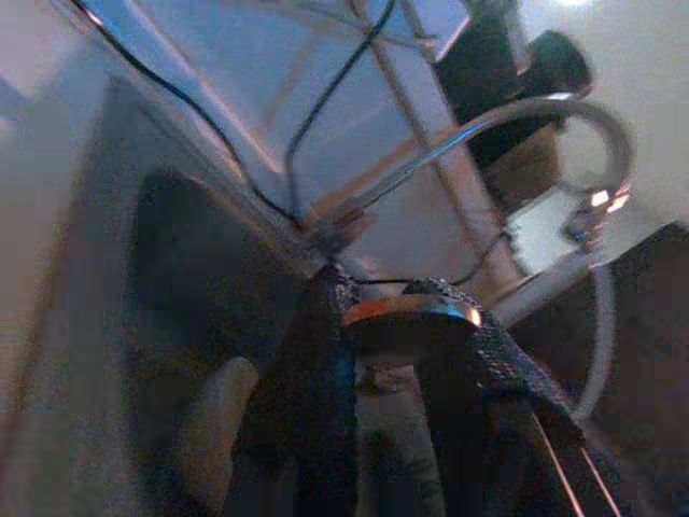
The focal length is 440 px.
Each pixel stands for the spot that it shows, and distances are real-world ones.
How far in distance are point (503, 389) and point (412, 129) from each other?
48.6 centimetres

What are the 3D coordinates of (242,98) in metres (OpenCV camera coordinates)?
(-0.099, -0.153, 0.425)

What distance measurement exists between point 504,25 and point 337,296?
1.973ft

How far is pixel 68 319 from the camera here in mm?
144

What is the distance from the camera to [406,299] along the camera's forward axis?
7.2cm

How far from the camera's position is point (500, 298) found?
698 mm

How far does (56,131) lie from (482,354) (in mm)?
234

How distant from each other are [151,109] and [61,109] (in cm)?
12.1

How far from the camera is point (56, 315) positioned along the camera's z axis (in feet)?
0.46

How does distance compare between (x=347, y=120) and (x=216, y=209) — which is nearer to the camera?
(x=216, y=209)

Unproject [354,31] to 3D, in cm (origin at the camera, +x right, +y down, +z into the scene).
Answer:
(1.0, -21.2, 41.2)

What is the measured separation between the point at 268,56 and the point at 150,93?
111mm

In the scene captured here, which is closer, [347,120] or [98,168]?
[98,168]

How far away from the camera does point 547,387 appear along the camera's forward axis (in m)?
0.06

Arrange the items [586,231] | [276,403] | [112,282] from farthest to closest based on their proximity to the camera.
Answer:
[586,231] > [112,282] > [276,403]

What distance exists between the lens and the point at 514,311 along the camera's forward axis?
0.65m

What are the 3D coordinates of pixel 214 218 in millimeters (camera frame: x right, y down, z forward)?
(-114, -33, 384)

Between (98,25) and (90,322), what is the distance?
295 mm

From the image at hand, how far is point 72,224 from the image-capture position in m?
0.18

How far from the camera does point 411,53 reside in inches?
17.58

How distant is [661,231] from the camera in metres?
0.60

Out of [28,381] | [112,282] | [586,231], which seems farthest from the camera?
[586,231]

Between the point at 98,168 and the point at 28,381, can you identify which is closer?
the point at 28,381
